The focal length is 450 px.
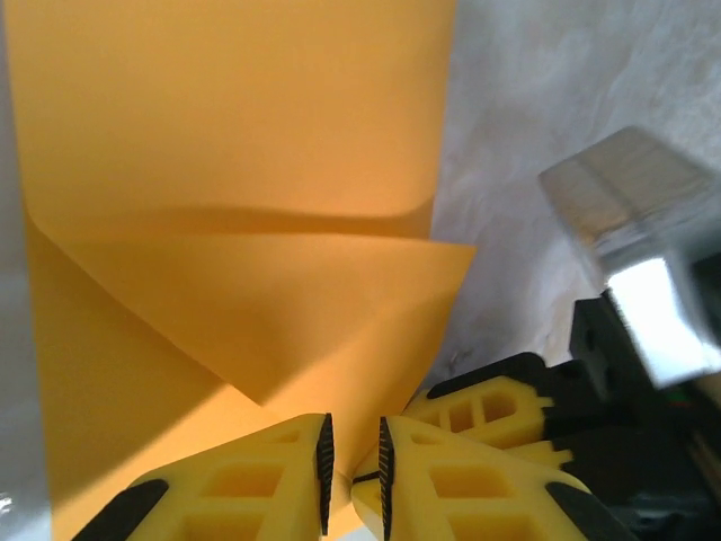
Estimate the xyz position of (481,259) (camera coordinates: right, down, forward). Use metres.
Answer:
(0.047, -0.005, 0.163)

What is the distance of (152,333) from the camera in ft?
0.294

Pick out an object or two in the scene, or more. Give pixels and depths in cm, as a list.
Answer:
- sheet (225, 136): 9.1 cm

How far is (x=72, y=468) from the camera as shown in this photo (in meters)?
0.085

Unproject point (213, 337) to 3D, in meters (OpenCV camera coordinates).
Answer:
(-0.031, 0.014, 0.098)

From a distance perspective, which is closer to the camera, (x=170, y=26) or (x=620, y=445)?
(x=170, y=26)

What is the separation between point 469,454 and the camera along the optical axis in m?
0.072

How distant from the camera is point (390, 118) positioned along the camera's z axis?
11.9cm

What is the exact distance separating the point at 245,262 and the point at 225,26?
0.048 metres

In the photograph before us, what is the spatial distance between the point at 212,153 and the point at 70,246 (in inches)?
1.24

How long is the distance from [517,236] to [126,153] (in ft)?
0.473

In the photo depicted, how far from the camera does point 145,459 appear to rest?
94 millimetres

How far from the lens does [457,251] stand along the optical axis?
0.148 m

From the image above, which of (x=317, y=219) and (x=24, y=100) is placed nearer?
(x=24, y=100)

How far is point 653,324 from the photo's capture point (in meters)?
0.077

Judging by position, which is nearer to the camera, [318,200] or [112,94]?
[112,94]

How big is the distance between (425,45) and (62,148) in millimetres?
94

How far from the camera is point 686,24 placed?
24.9 cm
